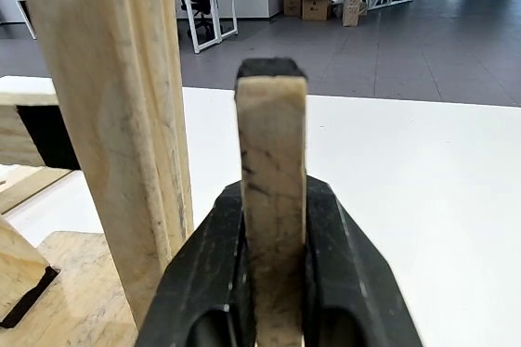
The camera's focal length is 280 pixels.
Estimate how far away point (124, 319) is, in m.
0.15
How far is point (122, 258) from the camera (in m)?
0.09
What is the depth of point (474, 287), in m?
0.18
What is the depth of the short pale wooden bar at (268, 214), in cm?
5.8
